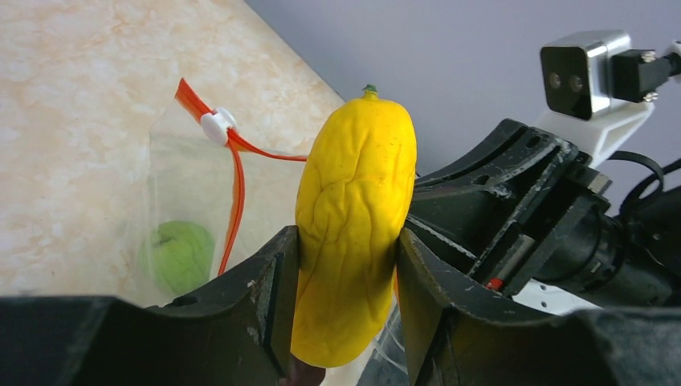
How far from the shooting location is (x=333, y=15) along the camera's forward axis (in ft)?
2.010

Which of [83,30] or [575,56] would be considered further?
[83,30]

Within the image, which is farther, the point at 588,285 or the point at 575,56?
the point at 588,285

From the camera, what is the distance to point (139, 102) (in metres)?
0.421

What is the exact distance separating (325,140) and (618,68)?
155 mm

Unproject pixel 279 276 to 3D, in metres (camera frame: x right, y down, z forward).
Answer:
(-0.020, 0.025, 0.102)

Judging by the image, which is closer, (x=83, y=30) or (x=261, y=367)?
(x=261, y=367)

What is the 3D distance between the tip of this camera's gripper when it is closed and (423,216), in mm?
60

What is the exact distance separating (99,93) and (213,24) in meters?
0.224

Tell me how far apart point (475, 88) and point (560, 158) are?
0.429m

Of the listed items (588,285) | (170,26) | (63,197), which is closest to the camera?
(588,285)

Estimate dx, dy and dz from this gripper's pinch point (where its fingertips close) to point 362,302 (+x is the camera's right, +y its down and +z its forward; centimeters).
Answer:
(0.6, 2.4, -1.3)

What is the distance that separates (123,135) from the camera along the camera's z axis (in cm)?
39.2

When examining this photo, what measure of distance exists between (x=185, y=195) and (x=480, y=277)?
1.103 feet

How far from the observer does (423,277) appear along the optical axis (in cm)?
9.3

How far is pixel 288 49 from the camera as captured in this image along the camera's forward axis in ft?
2.022

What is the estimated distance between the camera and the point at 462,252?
0.193m

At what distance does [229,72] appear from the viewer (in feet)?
1.699

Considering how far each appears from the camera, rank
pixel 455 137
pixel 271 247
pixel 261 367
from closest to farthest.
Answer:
pixel 261 367 → pixel 271 247 → pixel 455 137

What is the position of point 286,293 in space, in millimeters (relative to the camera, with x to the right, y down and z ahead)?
(-19, 32, 112)

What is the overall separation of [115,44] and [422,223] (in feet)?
1.533

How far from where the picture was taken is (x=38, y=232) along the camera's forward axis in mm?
312

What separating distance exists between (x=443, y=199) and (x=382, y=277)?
72 mm

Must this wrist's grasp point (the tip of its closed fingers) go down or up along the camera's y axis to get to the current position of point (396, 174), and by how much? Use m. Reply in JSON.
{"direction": "up", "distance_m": 0.026}

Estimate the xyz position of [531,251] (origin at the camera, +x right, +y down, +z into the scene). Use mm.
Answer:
(98, 31, 183)

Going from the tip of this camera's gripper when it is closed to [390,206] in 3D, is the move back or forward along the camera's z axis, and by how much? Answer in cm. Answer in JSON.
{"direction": "back", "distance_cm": 2.0}

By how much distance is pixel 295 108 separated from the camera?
55.7cm
